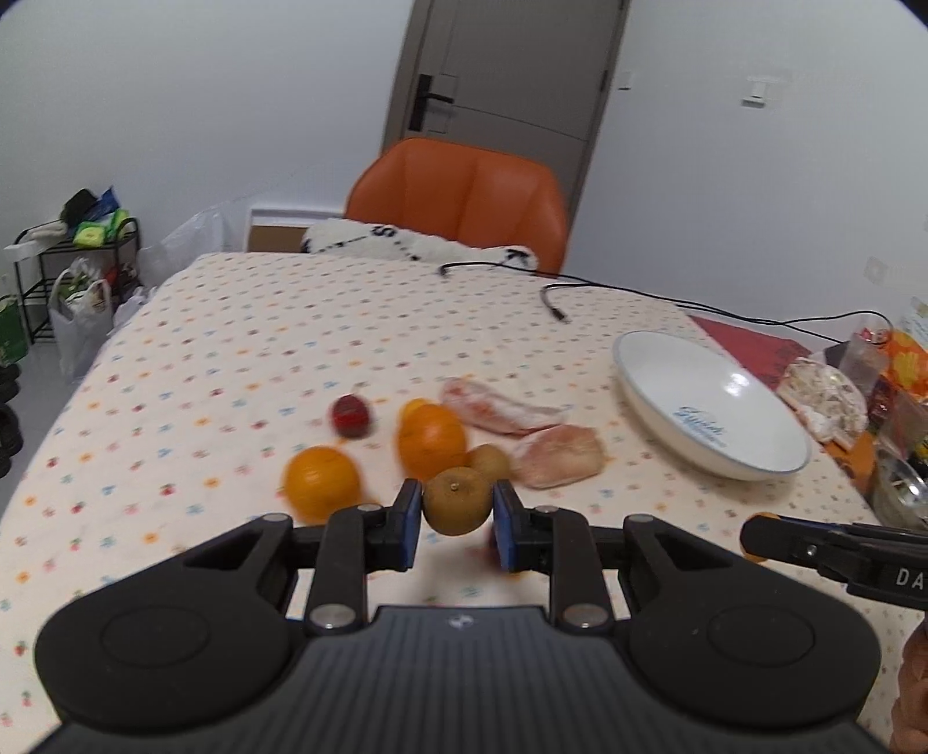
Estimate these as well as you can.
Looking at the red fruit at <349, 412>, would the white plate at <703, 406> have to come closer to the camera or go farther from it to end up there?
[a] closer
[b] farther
a

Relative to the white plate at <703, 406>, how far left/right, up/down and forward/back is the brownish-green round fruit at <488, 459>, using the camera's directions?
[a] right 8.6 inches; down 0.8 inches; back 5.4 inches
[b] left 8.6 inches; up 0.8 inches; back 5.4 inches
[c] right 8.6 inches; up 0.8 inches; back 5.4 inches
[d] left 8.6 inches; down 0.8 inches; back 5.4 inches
d

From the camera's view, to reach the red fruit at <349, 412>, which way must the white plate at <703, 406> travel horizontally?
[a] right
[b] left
b

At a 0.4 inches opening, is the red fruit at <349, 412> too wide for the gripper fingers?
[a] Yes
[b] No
a

